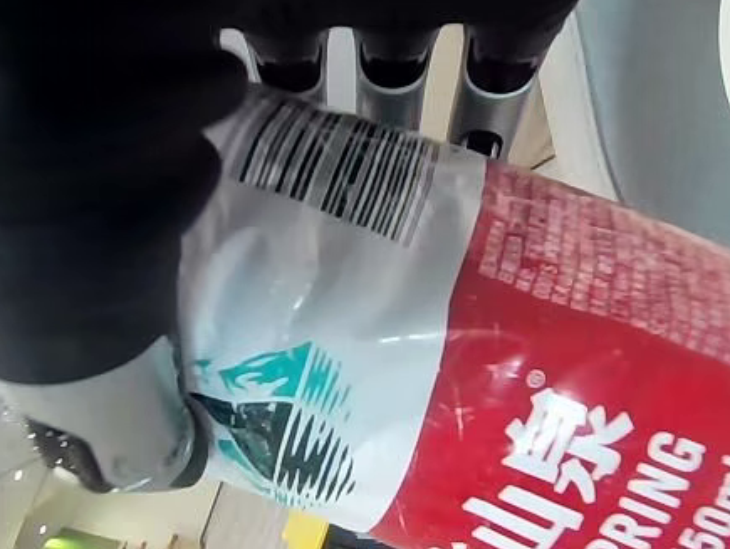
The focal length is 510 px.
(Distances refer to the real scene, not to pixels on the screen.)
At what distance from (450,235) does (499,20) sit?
2.9 cm

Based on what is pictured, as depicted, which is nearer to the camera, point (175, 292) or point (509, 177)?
point (175, 292)

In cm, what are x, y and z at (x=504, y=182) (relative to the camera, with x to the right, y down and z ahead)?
(2.3, -1.6, 8.9)

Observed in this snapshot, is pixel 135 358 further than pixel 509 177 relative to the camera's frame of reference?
No

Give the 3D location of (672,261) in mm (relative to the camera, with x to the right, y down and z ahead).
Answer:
(49, -2, 87)

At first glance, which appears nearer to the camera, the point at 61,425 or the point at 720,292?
the point at 61,425

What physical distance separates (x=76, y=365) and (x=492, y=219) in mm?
63

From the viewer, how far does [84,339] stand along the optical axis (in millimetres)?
56

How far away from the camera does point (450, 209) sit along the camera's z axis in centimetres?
8.2

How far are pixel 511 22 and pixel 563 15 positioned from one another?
11mm

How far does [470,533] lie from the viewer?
80 mm

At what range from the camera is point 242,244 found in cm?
7.3

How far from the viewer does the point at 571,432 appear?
7.4cm

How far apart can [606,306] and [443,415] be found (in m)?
0.029

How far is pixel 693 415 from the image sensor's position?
73 mm

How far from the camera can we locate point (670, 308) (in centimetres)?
8.0

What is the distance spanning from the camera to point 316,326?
75mm

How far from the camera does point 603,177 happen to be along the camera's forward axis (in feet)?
1.484

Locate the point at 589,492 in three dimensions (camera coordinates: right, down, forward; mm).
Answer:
(32, 32, 75)
